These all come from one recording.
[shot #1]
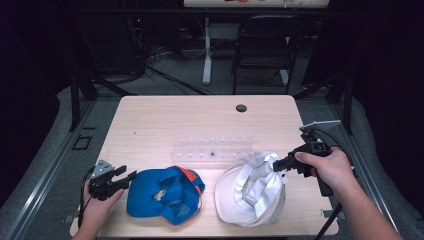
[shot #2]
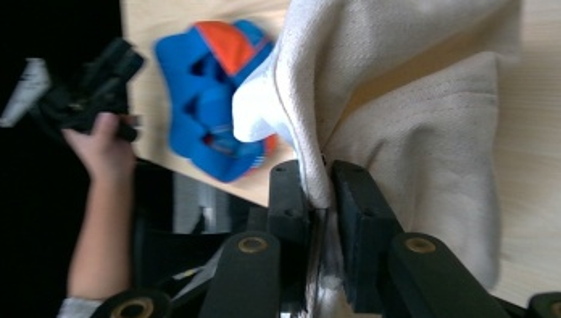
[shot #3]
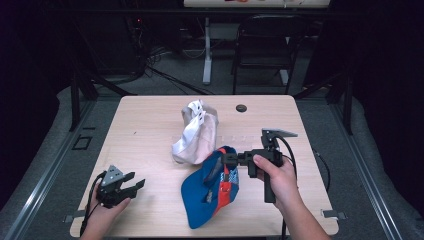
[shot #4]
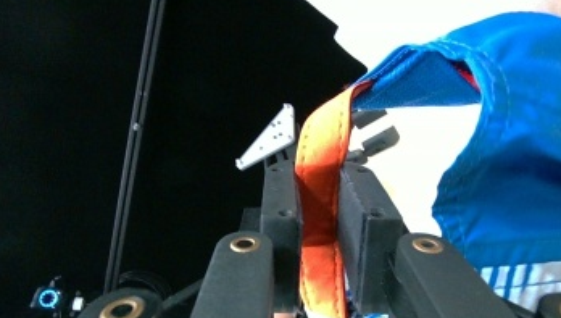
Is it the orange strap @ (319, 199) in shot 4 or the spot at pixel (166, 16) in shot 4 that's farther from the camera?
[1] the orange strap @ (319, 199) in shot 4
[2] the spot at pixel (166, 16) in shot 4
[2]
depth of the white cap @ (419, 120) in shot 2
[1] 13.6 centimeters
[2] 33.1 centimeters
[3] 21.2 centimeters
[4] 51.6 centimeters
[1]
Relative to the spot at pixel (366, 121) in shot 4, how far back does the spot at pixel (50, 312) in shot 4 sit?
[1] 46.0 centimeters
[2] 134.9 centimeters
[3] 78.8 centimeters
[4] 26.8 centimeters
[3]
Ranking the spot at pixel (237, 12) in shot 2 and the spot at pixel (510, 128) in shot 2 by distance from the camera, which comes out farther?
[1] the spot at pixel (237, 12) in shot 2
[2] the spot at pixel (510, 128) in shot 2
[1]
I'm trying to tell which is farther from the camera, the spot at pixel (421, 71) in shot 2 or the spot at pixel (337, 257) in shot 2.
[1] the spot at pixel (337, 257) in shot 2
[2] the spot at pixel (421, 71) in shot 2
[2]
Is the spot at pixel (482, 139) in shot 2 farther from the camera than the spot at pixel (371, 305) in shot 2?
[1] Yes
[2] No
[1]
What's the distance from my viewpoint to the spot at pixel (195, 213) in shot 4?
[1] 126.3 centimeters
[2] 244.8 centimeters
[1]
